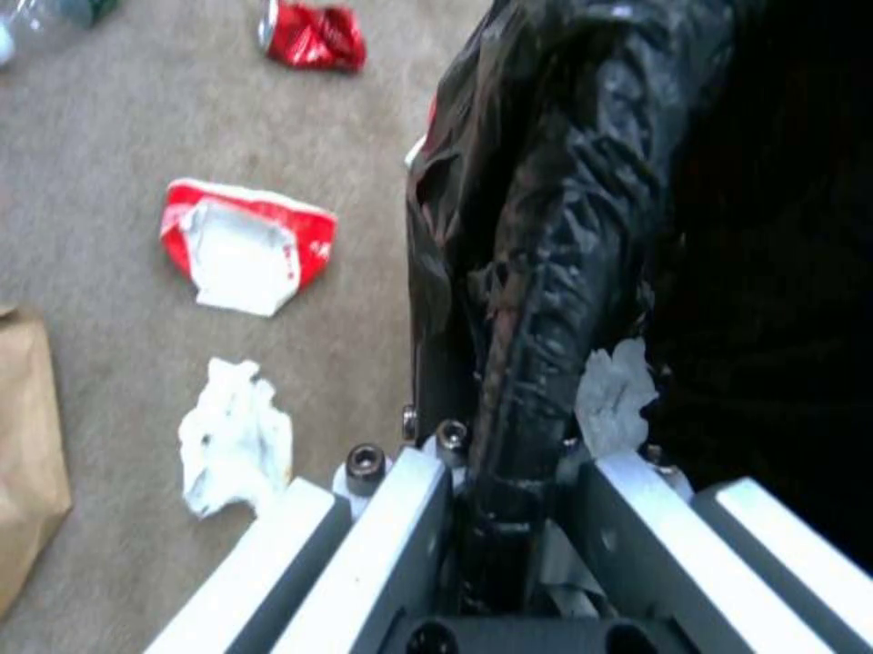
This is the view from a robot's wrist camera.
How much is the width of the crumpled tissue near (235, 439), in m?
0.090
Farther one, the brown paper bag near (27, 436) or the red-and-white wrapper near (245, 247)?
red-and-white wrapper
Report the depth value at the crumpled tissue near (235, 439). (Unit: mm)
370
